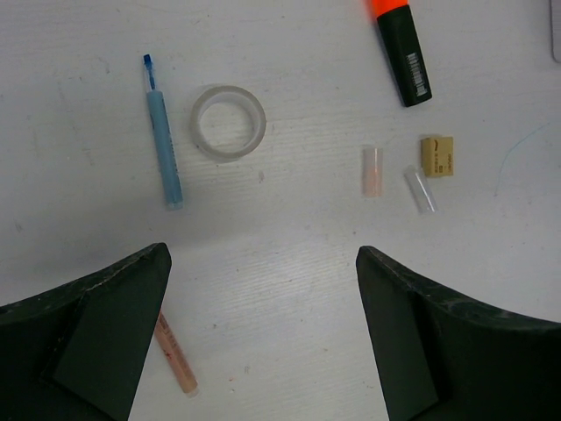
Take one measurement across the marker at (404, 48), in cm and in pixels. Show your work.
Real size ~ 2.5 cm
Endpoints: (388, 54), (419, 43)
Apparent size = sqrt((419 - 388)**2 + (54 - 43)**2) = 33 px
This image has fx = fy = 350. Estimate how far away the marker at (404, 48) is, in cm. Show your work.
Distance from the camera = focal length * real size / apparent size = 350 * 2.5 / 33 = 26.5 cm
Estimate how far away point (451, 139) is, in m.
0.28
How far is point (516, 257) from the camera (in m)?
0.32
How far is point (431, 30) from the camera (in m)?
0.28
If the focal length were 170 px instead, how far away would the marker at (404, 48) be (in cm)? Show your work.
Distance from the camera = focal length * real size / apparent size = 170 * 2.5 / 33 = 12.9 cm
